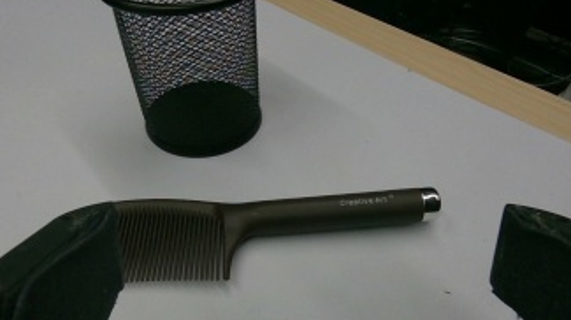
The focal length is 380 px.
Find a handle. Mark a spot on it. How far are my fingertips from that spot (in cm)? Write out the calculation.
Where the fingertips would meet: at (303, 213), depth ≈ 11.2 cm
Handle: at (387, 208), depth ≈ 19.8 cm
Forward = object depth - fingertip depth = 19.8 - 11.2 = 8.6 cm
Right of the fingertips ≈ 5.0 cm
Down from the fingertips ≈ 0.2 cm
Distance = sqrt(forward^2 + right^2 + down^2) = sqrt(8.6^2 + 5.0^2 + 0.2^2) = 9.9 cm
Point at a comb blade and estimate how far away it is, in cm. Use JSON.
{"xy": [171, 231], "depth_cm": 20.1}
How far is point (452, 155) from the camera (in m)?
0.25
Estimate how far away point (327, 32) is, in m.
0.37
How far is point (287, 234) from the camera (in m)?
0.21
